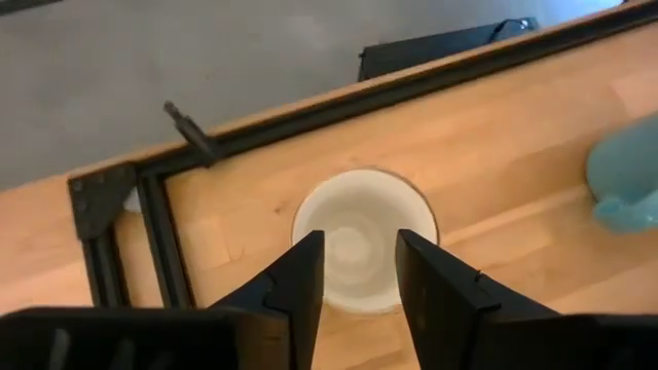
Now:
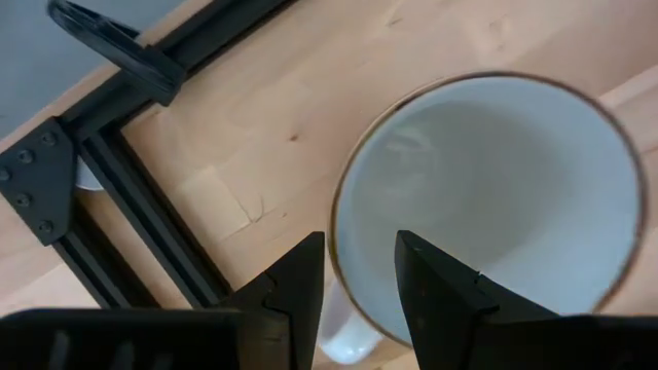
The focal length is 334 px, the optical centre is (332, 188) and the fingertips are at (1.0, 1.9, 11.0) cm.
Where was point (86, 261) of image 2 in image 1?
[102, 262]
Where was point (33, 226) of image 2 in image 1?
[79, 225]
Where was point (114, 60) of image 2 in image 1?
[188, 136]
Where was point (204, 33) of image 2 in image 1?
[243, 137]
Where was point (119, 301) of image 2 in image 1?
[110, 300]
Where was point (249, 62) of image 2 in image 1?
[263, 159]
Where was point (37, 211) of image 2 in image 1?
[88, 215]
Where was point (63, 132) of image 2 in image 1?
[133, 169]
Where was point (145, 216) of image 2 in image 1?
[161, 237]
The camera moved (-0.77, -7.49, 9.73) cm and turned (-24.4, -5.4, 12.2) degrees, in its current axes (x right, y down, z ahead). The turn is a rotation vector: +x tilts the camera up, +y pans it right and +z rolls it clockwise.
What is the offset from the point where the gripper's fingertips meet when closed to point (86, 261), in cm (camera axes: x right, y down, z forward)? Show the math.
In image 1: (102, 262)
Lens distortion: small
Without the rotation = (102, 262) rotated by (24.4, 5.4, -12.2) degrees = (156, 159)
Disparity in y = 159 - 261 = -102 px
Pixels from centre = 159 - 188 = -29 px
Depth = (focal length * move down - pixels from centre * move ahead) / disparity = (334 * (-7.49) - (-29) * 9.73) / (-102) = (-2501.66 - (-282.17)) / (-102) = -2219.49 / (-102) = 21.8 cm
Right of the camera = (x - centre x) * depth / focal length = (86 - 332) * 21.8 / 334 = -16.1 cm
Down from the camera = (y - centre y) * depth / focal length = (261 - 188) * 21.8 / 334 = 4.8 cm
Offset = (right, down, depth) - fingertips = (-16.1, 4.8, 21.8) - (1.0, 1.9, 11.0) = (-17.1, 2.9, 10.8) cm
Between the fingers? no
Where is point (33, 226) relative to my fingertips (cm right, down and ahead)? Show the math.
In image 1: (79, 225)
Lens distortion: small
Without the rotation = (79, 225) rotated by (24.4, 5.4, -12.2) degrees = (121, 131)
Disparity in y = 131 - 226 = -95 px
Pixels from centre = 131 - 188 = -57 px
Depth = (focal length * move down - pixels from centre * move ahead) / disparity = (334 * (-7.49) - (-57) * 9.73) / (-95) = (-2501.66 - (-554.61)) / (-95) = -1947.05 / (-95) = 20.5 cm
Right of the camera ~ -18.6 cm
Down from the camera ~ 2.4 cm
Offset = (right, down, depth) - fingertips = (-18.6, 2.4, 20.5) - (1.0, 1.9, 11.0) = (-19.6, 0.5, 9.5) cm
Between the fingers? no
